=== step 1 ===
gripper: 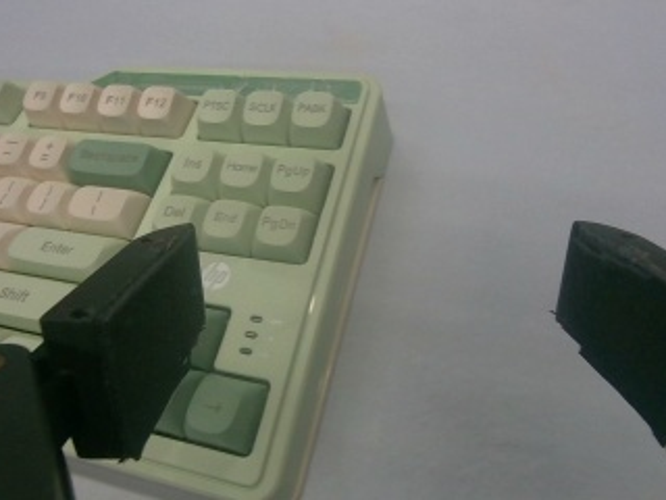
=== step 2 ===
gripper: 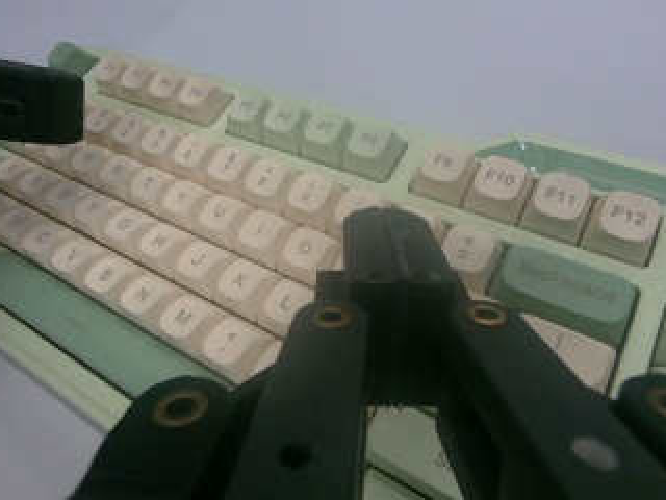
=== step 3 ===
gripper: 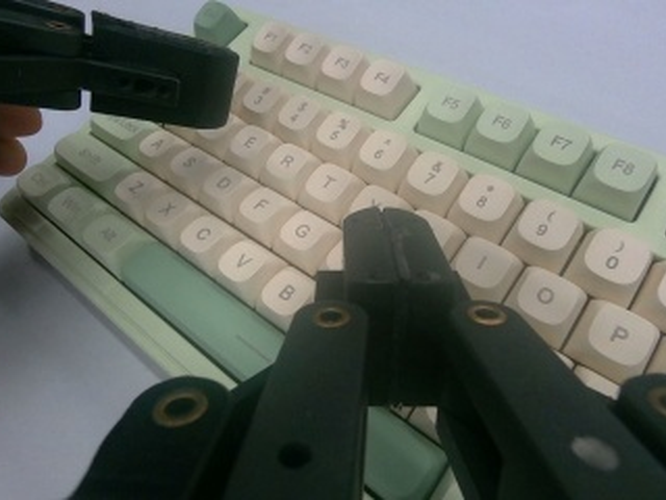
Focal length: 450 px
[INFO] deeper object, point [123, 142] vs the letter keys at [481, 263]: Point [123, 142]
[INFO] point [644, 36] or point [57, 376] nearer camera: Point [57, 376]
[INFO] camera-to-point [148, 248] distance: 15.4 centimeters
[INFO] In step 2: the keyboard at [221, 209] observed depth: 16.5 centimeters
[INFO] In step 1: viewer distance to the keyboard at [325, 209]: 15.1 centimeters
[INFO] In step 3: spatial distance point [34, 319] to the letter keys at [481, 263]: 16.8 centimeters
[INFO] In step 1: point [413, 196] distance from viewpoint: 18.4 centimeters
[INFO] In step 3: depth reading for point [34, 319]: 17.9 centimeters
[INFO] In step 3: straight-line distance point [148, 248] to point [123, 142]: 5.4 centimeters
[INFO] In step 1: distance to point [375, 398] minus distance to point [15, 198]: -2.8 centimeters
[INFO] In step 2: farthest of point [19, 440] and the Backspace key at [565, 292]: Point [19, 440]
